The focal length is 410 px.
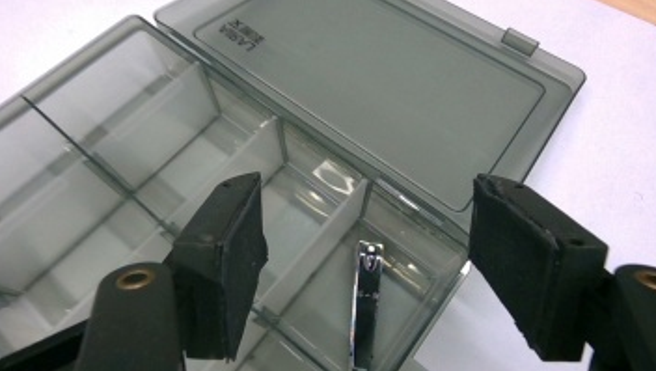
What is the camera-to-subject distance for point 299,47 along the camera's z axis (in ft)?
0.765

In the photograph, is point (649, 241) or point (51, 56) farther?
point (51, 56)

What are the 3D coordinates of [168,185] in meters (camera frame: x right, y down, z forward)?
(-0.080, 0.000, 0.204)

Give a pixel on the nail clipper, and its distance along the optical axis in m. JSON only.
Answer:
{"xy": [366, 310], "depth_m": 0.173}

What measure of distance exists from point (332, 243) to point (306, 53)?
117mm

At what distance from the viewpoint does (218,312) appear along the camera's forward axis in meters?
0.072

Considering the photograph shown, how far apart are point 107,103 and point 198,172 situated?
6.3 centimetres

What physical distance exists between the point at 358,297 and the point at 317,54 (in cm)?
13.8

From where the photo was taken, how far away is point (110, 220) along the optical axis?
0.196 meters

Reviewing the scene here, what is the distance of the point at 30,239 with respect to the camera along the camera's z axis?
167 mm

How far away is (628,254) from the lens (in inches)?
7.44

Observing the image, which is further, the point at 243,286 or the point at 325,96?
the point at 325,96

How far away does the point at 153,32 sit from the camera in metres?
0.199

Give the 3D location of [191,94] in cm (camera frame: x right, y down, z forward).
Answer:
(-6.5, -4.4, 19.2)

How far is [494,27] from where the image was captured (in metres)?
0.237

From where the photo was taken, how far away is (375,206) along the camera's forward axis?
0.197 metres

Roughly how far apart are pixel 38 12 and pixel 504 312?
1.053ft

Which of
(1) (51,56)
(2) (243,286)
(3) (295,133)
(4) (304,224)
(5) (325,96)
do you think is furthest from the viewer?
(1) (51,56)
